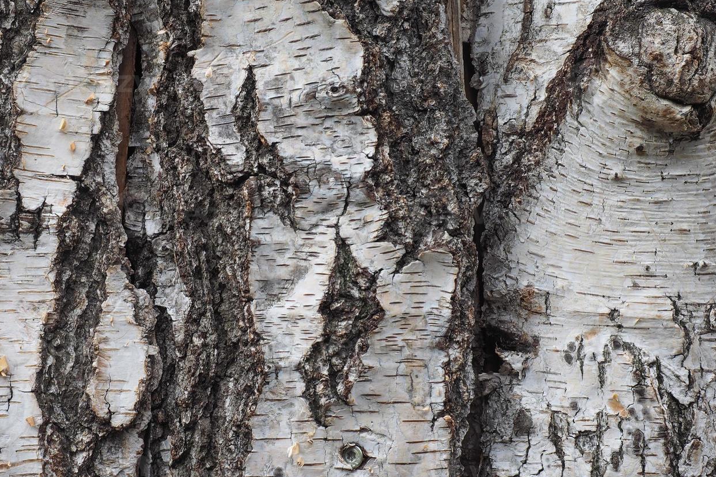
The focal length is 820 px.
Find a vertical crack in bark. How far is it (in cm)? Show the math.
Position in the image: (341, 334)
Opposite edges: (319, 424), (348, 245)
Apparent size = √((348 − 319)² + (424 − 245)²) = 181 px
Real size ≈ 11.5 cm
Distance from the camera = focal length × real size / apparent size = 820 × 11.5 / 181 = 52.1 cm
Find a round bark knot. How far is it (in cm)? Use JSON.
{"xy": [678, 54], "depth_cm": 50.6}
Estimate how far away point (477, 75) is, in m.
0.577
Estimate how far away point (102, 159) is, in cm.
54.7
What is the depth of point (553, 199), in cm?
54.5
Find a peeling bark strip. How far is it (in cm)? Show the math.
Position in the image: (118, 354)
Opposite edges: (115, 426), (120, 268)
Apparent size = √((120 − 115)² + (426 − 268)²) = 158 px
Real size ≈ 10.3 cm
Distance from the camera = focal length × real size / apparent size = 820 × 10.3 / 158 = 53.5 cm
